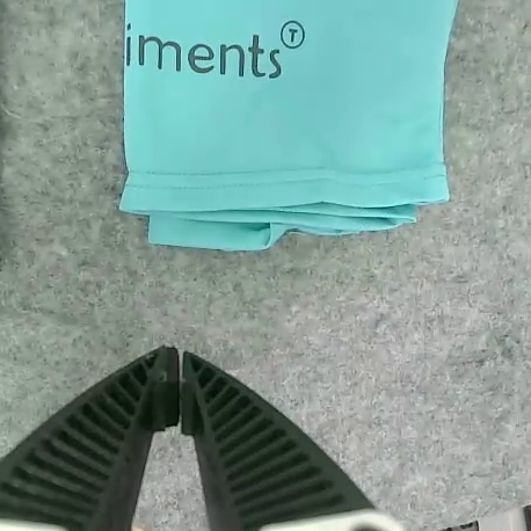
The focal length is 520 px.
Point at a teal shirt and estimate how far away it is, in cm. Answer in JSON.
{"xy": [288, 115], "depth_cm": 23.7}
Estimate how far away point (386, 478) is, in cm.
30.1
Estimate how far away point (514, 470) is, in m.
0.313
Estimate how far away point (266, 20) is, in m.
0.234
